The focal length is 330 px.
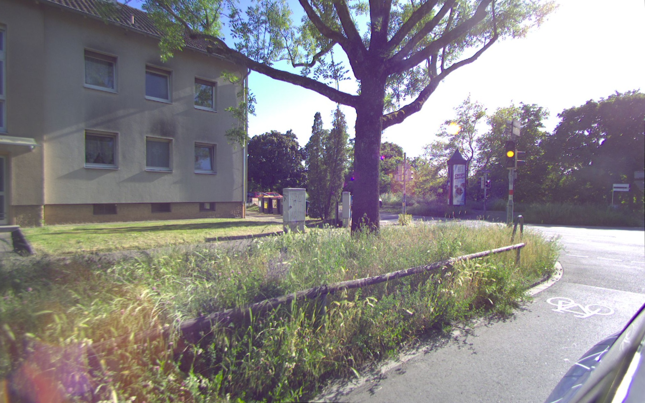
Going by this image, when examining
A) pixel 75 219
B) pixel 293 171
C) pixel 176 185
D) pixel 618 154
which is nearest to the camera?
pixel 75 219

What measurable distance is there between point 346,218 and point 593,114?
1640 inches

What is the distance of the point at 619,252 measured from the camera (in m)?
9.21

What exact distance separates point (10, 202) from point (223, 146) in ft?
25.2

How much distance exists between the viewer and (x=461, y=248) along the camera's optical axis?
5.77 m

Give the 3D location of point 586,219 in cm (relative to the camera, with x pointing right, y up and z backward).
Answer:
(1740, -134, -2164)

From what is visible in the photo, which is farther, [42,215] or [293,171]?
[293,171]

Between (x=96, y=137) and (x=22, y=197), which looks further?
(x=96, y=137)

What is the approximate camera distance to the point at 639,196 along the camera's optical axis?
42.3m

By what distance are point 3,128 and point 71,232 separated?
4531 millimetres

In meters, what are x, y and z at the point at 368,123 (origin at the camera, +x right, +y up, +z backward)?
(1.00, 1.42, -6.59)

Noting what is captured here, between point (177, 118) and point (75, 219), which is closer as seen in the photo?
point (75, 219)

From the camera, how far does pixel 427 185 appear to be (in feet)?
137

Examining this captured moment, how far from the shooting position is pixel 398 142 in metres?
59.7

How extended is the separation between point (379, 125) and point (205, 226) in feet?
23.5

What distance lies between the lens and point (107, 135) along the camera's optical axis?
12.7 m

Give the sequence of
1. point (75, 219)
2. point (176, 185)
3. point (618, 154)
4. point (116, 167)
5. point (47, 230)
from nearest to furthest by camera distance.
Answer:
point (47, 230)
point (75, 219)
point (116, 167)
point (176, 185)
point (618, 154)

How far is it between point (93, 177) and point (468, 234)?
40.8 feet

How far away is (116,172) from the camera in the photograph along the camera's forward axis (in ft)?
41.3

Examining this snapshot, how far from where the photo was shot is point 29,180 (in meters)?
10.7

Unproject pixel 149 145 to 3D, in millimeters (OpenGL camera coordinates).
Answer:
(-6885, 2051, -13662)

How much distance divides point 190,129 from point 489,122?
32286 mm

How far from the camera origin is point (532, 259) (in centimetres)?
666
